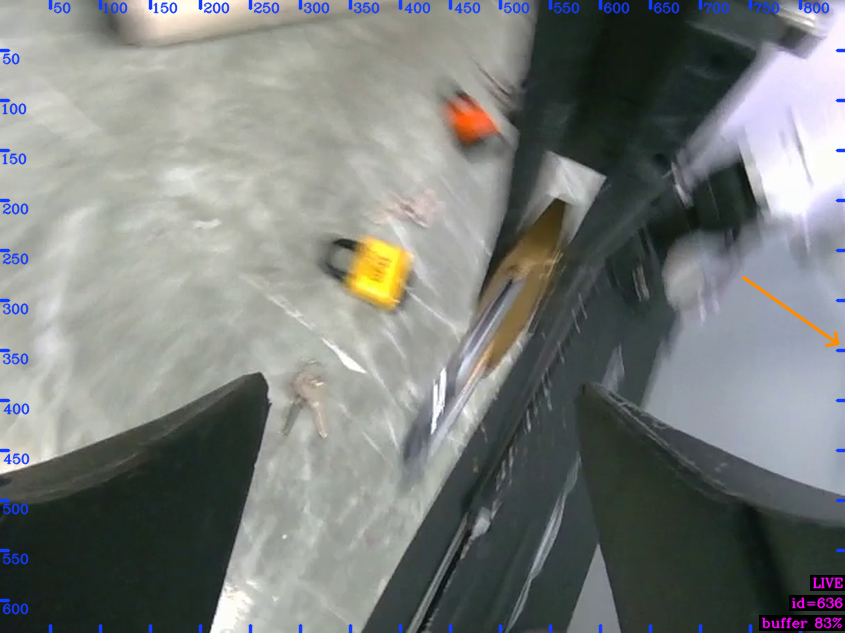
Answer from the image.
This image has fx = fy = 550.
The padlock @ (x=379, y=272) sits 41 cm from the camera.
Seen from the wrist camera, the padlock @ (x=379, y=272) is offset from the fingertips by 4 cm to the left.
